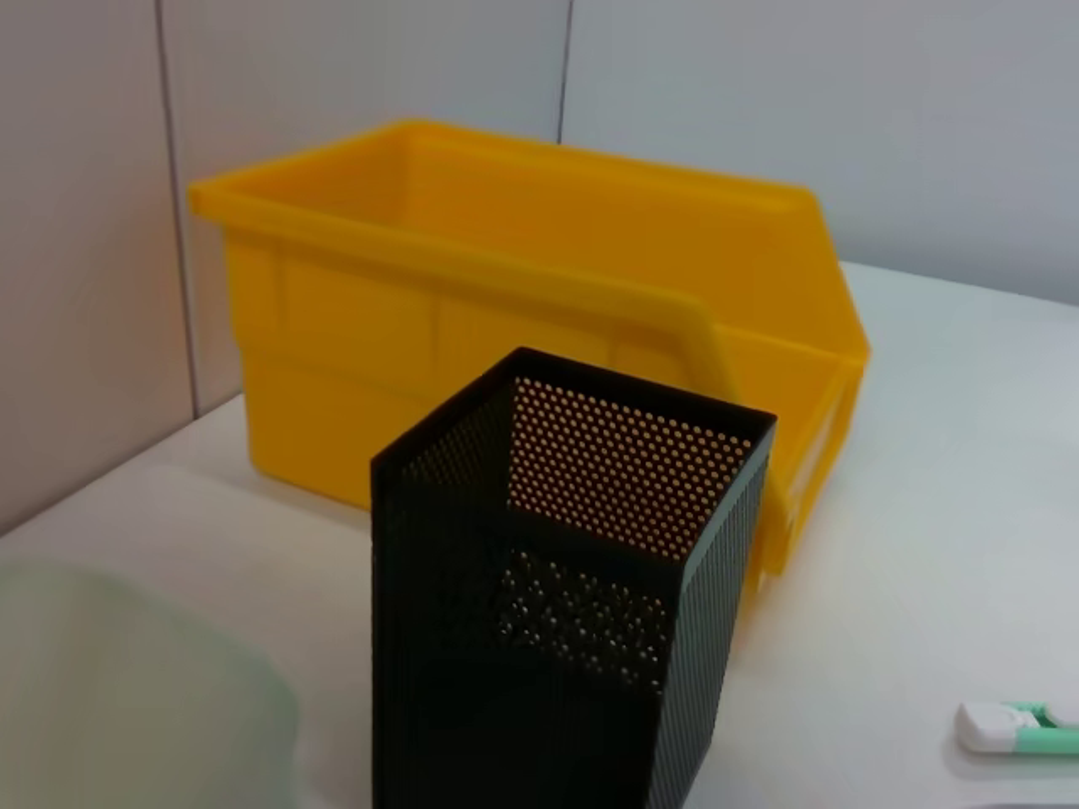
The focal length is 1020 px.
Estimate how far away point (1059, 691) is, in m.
0.329
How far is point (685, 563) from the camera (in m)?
0.192
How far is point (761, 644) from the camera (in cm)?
34.0
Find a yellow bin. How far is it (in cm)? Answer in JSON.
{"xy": [402, 253], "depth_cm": 31.5}
